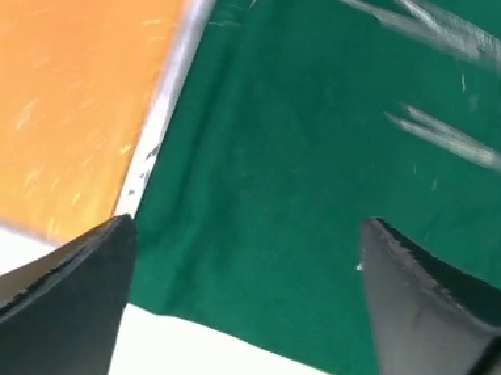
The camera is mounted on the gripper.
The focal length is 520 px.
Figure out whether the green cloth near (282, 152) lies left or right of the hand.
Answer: right
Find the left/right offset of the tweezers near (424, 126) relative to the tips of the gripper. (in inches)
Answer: right 4.6
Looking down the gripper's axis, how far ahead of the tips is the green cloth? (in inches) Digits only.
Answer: 6.5
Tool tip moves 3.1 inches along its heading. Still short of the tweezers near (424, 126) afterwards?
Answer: yes
